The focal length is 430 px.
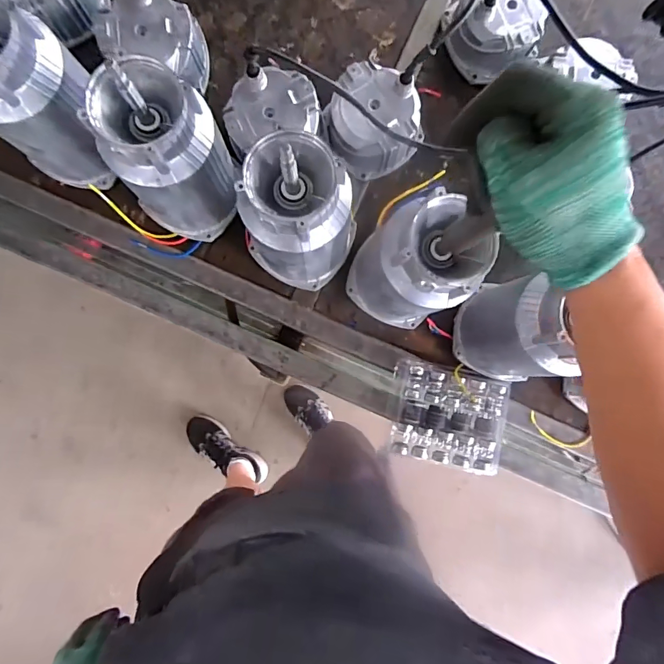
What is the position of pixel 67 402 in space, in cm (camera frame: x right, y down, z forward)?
(-92.8, 24.8, 151.0)

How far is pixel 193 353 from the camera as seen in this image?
139.6 cm

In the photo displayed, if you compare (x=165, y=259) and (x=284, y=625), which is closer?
(x=284, y=625)

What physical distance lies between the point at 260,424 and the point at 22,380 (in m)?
0.92

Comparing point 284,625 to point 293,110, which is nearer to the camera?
point 284,625

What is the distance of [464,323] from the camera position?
607mm

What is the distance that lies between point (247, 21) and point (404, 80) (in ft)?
0.88

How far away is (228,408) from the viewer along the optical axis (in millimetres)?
1397

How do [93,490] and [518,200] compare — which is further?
[93,490]

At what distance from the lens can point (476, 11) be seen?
1.896 ft

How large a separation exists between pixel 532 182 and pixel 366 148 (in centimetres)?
37.5

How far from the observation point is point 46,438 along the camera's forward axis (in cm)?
150.8

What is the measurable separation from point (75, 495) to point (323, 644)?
1.58m

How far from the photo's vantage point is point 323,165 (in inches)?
16.59

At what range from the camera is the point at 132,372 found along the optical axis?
4.784ft

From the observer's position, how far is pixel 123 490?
57.02 inches

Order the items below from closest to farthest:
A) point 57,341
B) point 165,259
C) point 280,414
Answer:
point 165,259 → point 280,414 → point 57,341

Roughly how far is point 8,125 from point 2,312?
49.09 inches

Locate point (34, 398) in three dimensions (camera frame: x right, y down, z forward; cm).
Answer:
(-106.6, 23.9, 154.0)

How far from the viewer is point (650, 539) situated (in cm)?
28.3

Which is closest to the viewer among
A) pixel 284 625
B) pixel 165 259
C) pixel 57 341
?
pixel 284 625

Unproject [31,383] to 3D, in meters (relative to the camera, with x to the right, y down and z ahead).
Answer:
(-1.082, 0.185, 1.550)

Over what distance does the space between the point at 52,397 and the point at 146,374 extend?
384 millimetres
